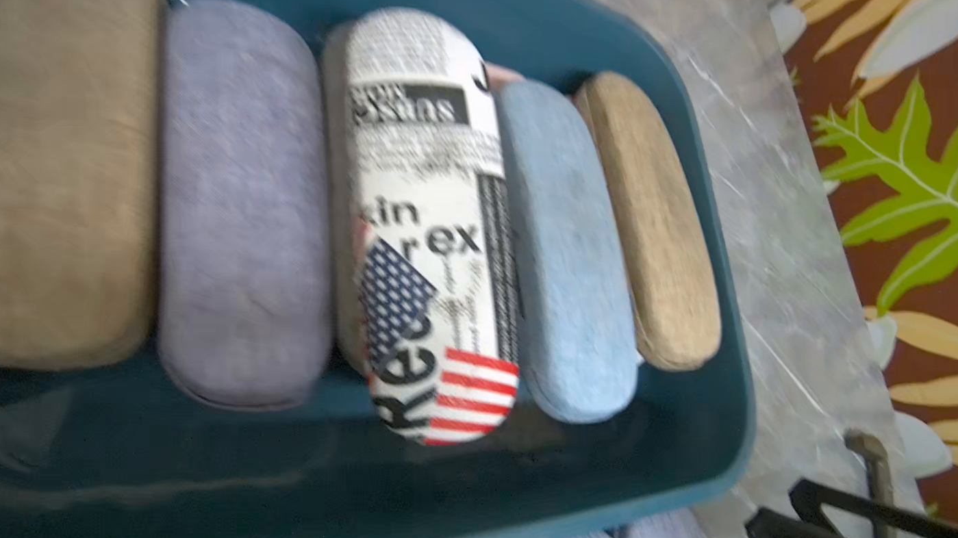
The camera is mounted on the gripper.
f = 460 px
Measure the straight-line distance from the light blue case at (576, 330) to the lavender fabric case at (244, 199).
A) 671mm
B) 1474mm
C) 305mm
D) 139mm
D) 139mm
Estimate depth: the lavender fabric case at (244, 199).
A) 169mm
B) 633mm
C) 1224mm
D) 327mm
A) 169mm
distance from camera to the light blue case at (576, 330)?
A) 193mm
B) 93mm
A) 193mm
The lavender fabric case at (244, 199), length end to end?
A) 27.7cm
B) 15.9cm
B) 15.9cm
